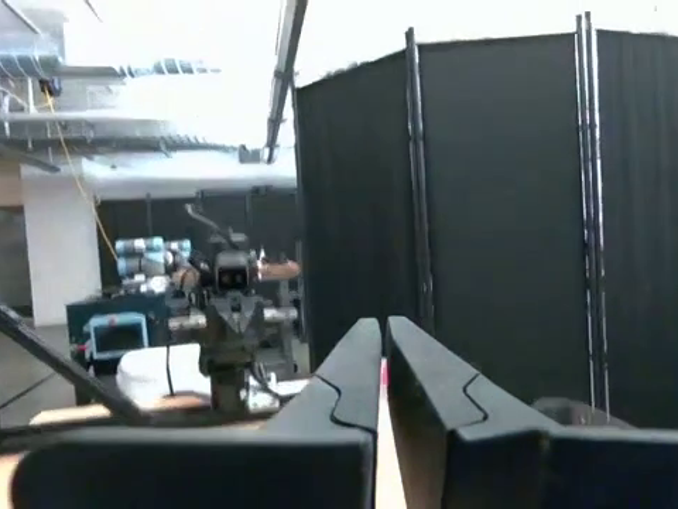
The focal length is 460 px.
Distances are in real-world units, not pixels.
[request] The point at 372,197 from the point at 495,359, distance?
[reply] ~2.2 ft
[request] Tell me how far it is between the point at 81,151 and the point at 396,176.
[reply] ~14.8 ft
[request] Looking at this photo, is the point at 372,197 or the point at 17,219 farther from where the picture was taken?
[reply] The point at 17,219
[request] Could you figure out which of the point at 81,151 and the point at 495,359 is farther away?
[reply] The point at 81,151
